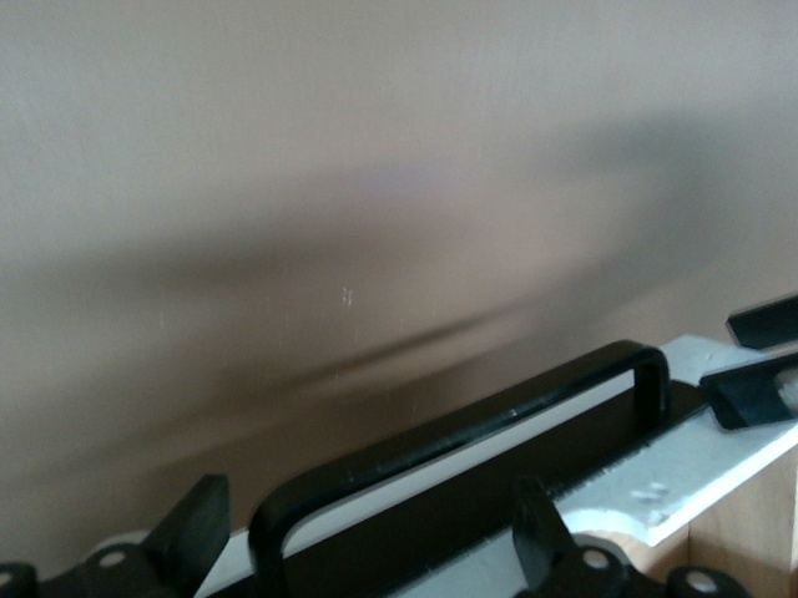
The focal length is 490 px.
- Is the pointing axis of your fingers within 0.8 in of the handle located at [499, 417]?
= No
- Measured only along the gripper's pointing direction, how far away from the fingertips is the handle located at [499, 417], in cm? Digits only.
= 1.7
